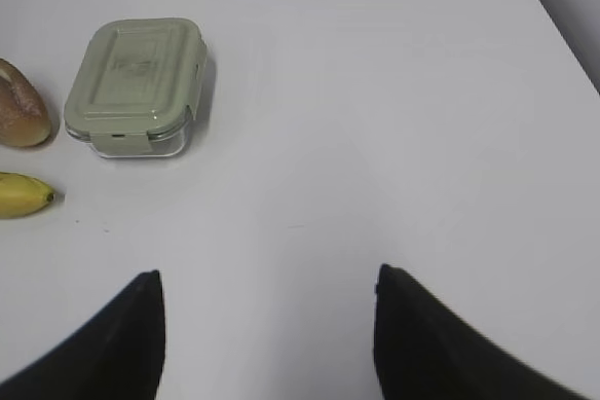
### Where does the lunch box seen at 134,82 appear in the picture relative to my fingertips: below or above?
above

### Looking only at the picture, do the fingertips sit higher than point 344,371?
yes

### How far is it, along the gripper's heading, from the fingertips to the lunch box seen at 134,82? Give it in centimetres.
32.4

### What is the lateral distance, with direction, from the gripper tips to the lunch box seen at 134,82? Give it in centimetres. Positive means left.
10.5

